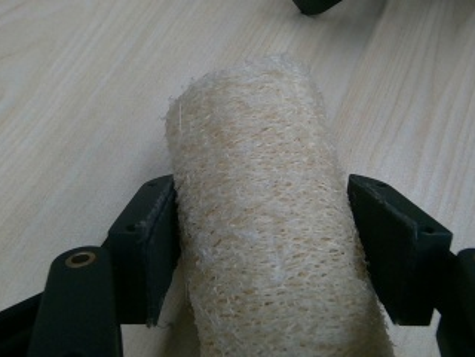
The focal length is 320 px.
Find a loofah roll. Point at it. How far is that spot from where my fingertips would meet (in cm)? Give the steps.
Where the fingertips would meet: at (262, 200), depth ≈ 11.4 cm
Loofah roll: at (281, 293), depth ≈ 6.4 cm
Forward = object depth − fingertip depth = 6.4 − 11.4 = -5.0 cm
Right of the fingertips ≈ 0.0 cm
Down from the fingertips ≈ 1.6 cm
Distance = √(forward² + right² + down²) = √((-5.0)² + 0.0² + 1.6²) = 5.2 cm
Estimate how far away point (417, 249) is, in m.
0.067
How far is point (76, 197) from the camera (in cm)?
11.7
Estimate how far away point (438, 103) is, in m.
0.146
